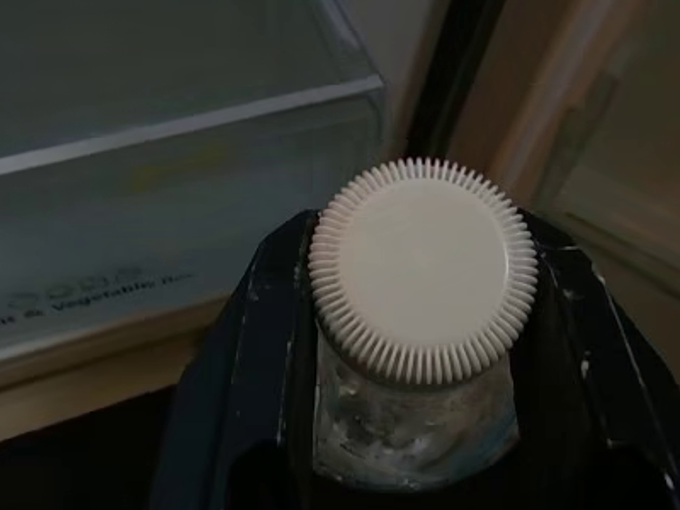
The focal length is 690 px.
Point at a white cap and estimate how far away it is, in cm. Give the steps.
Position in the image: (422, 250)
Endpoints: (310, 272), (536, 272)
Span in pixels = 536 - 310 = 226 px
True span ≈ 2.7 cm
Distance from the camera = focal length * true span / span in pixels = 690 * 2.7 / 226 = 8.2 cm
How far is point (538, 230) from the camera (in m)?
0.092
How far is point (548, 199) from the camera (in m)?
0.410
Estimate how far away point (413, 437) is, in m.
0.108
